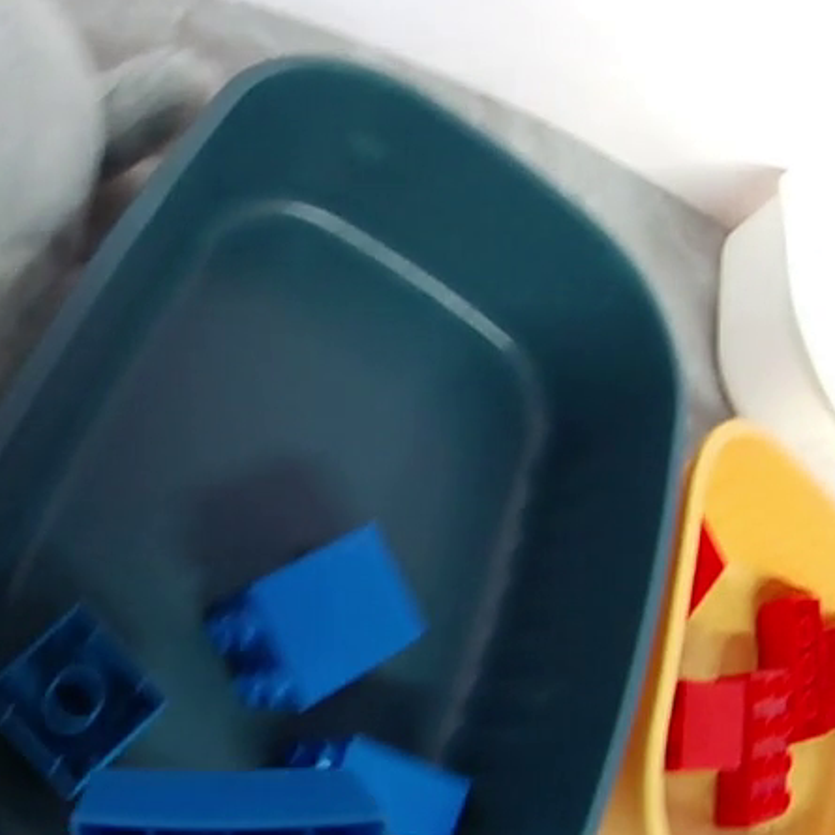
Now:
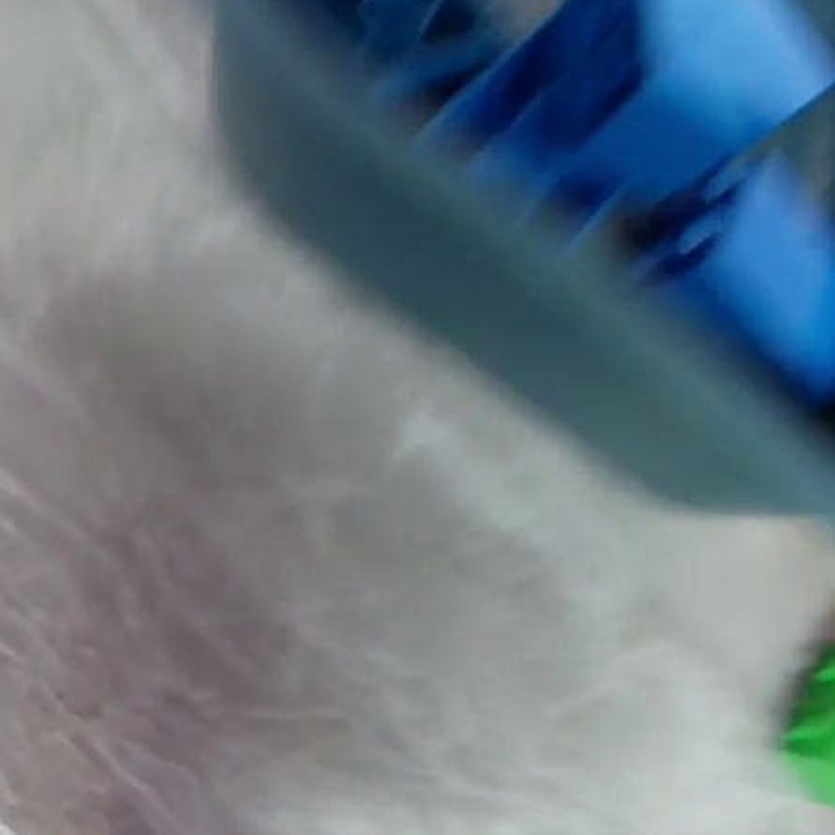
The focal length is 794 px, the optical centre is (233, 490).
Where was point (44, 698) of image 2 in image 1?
out of view
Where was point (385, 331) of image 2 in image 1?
out of view
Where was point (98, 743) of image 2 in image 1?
out of view
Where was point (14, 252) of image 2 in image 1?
out of view
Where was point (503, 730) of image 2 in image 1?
out of view
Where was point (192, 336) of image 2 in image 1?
out of view
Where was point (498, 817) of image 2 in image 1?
out of view
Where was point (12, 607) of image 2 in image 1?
out of view
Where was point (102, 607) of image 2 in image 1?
out of view
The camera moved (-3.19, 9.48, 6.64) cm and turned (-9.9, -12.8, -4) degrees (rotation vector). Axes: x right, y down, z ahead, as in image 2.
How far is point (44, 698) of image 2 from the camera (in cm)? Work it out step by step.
Same point in image 1: out of view, so can't triangulate
Depth by eye ≈ 12.5 cm
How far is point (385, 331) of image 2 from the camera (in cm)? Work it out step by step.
Same point in image 1: out of view, so can't triangulate
Depth by eye ≈ 13.6 cm
